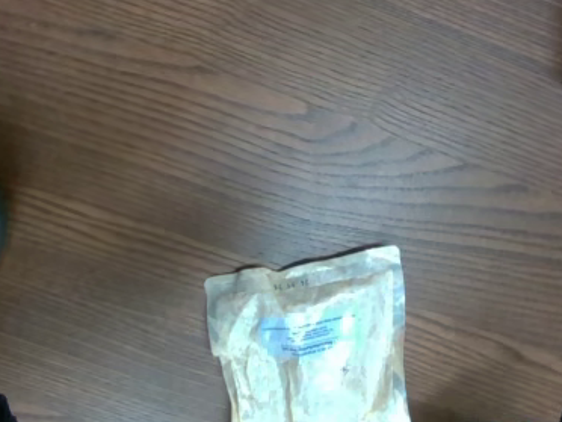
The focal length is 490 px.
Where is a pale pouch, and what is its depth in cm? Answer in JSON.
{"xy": [307, 321], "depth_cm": 35.8}
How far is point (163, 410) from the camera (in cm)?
38.7
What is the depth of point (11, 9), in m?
0.341
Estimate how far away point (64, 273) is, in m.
0.367
